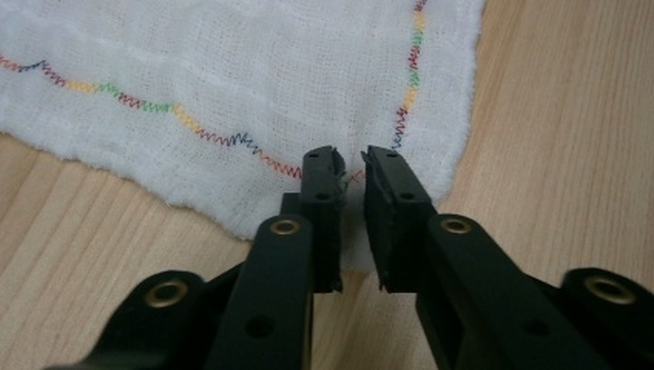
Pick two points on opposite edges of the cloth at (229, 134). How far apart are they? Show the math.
Actual size ≈ 17.4 cm
Endpoints: (13, 134), (466, 134)
Size in the image = 466 - 13 = 453 px
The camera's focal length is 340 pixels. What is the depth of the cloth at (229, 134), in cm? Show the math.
Depth = focal length · actual size / size in the image = 340 · 17.4 / 453 = 13.1 cm
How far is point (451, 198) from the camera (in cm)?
12.1
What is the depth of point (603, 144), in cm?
13.0
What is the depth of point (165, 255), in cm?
11.1
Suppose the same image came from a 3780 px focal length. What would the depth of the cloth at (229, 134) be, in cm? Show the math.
Depth = focal length · actual size / size in the image = 3780 · 17.4 / 453 = 145.2 cm
